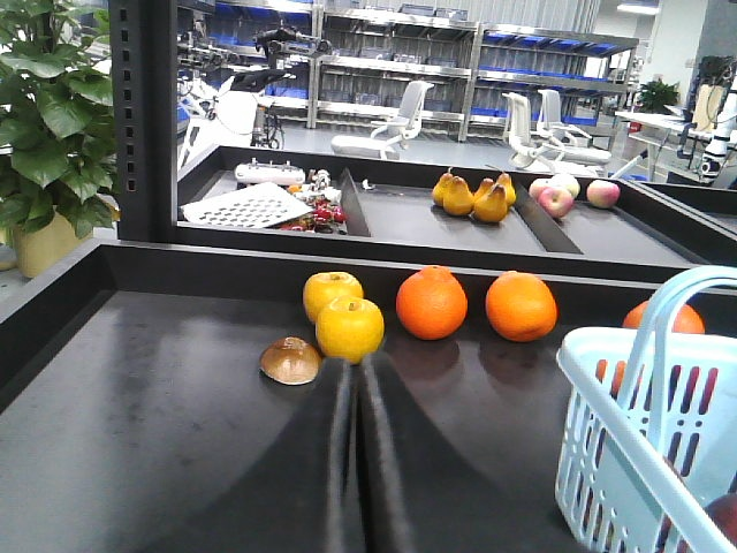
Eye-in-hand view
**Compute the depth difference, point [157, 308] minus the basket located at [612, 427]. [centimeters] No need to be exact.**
39 centimetres.

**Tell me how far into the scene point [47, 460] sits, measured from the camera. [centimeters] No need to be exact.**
47 centimetres.

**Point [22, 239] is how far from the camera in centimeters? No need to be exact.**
197 centimetres.

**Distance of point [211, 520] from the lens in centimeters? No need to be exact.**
7 centimetres.

